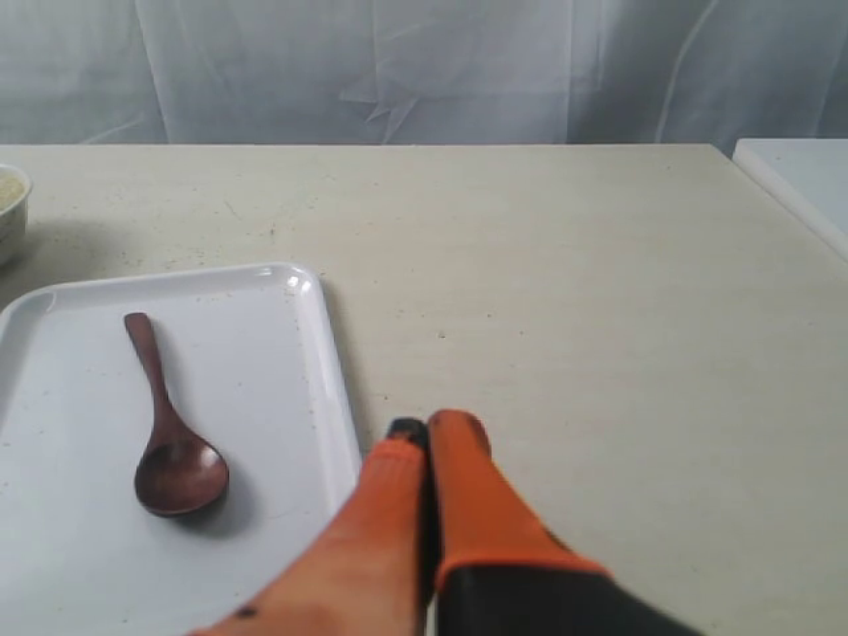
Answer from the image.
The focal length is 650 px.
Along the gripper's pointing direction, the spoon handle lies ahead of the fingertips by 26 centimetres.
Moving straight along its axis, the tool tip reaches the level of the wooden spoon after 16 centimetres.
Compared with the fingertips, the wooden spoon sits off to the side by 11 centimetres to the left.
